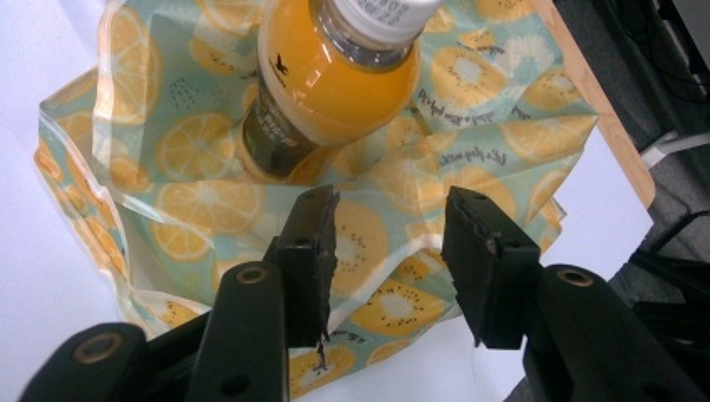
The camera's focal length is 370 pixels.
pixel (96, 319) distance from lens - 190 millimeters.
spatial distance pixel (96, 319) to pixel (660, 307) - 1503 millimeters.
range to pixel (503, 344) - 78 millimeters.
